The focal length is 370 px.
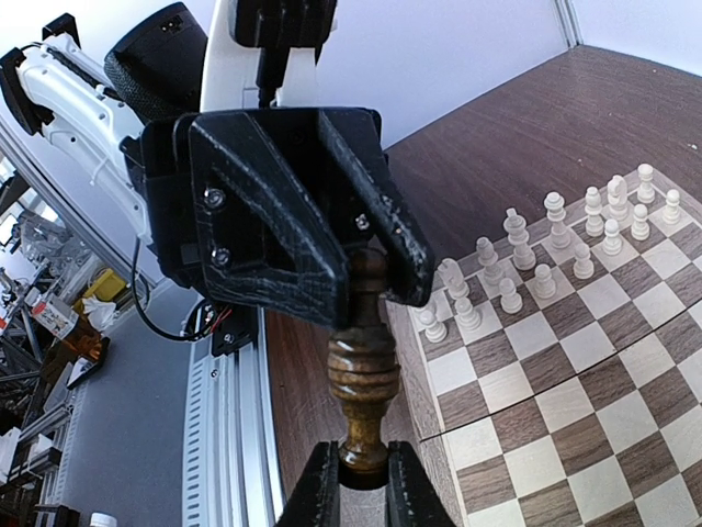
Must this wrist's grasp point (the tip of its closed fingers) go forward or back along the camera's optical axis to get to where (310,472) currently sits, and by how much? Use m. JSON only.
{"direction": "back", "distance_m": 0.018}

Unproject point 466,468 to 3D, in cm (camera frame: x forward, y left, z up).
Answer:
(19.6, -6.7, -12.6)

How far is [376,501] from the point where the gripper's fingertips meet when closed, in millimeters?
181

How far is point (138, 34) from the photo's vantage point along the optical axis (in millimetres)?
143

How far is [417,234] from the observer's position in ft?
0.28

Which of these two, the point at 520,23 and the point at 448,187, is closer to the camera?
the point at 448,187

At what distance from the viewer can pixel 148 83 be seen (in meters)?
0.16

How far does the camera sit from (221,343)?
17.10 inches

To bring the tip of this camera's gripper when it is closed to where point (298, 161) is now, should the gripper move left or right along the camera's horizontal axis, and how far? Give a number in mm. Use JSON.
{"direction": "left", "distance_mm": 23}

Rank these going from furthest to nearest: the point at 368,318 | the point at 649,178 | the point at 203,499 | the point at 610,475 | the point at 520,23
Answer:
the point at 520,23 → the point at 203,499 → the point at 649,178 → the point at 610,475 → the point at 368,318

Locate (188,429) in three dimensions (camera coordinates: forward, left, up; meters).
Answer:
(0.366, 0.192, -0.194)

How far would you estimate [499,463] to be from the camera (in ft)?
0.61

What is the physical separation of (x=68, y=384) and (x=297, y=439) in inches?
25.73

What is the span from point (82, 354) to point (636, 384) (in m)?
0.91

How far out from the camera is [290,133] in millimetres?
126

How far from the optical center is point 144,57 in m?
0.15

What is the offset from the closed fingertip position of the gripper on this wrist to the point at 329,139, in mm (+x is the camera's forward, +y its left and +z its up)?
(29, 11, 95)

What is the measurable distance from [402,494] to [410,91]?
633mm

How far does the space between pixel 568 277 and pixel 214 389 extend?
381 millimetres

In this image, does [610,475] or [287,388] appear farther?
[287,388]

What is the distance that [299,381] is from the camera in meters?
0.35

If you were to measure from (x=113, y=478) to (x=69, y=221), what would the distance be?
0.46 m

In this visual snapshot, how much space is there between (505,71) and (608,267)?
531 mm

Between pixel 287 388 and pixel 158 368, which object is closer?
pixel 287 388

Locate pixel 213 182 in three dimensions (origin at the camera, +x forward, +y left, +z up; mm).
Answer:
(110, 45, 24)

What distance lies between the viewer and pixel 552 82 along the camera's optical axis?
0.49 meters

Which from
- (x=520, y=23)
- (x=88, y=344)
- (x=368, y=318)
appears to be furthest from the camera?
(x=88, y=344)
